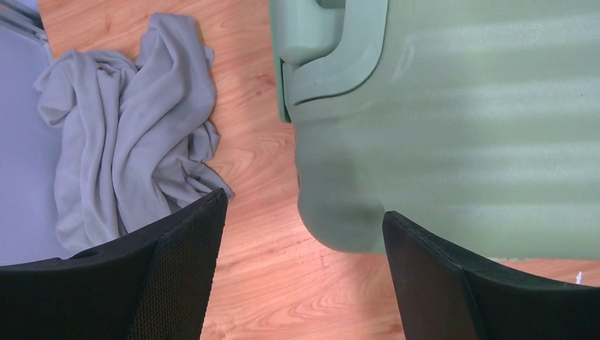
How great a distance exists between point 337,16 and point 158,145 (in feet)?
0.880

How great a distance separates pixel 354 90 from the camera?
0.146m

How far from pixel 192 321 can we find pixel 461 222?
12.2 centimetres

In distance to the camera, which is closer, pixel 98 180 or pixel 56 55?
pixel 98 180

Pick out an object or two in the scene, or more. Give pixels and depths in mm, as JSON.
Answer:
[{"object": "crumpled grey cloth", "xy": [128, 142], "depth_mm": 347}]

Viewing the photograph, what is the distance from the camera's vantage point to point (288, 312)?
1.280 feet

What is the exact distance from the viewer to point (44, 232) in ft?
1.284

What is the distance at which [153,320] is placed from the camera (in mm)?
80

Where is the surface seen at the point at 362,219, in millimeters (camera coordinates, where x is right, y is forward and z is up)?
(29, 157, -24)

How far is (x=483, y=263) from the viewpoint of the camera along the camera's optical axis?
8.4cm

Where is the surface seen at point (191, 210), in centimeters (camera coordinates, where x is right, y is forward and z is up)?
(-4.4, 11.7, -1.4)

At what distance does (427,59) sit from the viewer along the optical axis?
136 mm

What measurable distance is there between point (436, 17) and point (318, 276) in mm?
324

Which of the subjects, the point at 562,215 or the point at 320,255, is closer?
the point at 562,215

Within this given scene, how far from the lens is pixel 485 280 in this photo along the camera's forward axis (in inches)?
2.63

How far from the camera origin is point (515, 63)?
0.131m

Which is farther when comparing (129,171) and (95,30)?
(95,30)

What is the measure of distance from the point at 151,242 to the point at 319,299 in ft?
1.106
